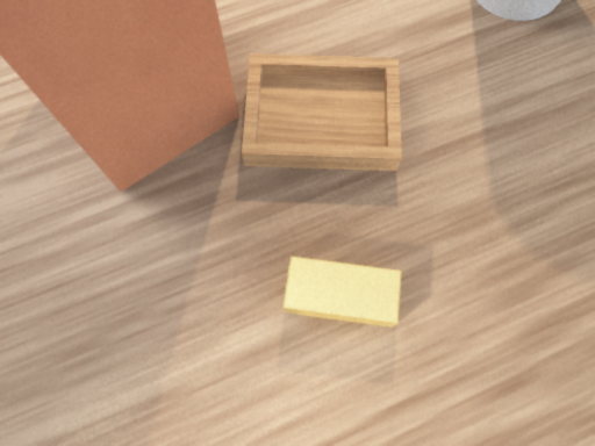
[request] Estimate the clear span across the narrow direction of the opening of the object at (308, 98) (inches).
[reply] 1.9
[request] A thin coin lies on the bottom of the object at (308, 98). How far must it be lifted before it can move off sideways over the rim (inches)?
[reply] 0.3
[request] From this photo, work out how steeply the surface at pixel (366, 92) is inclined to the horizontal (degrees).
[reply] 0
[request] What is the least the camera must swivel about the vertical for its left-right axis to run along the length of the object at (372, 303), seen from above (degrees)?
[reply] 8
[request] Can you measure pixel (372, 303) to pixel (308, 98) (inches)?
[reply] 4.8
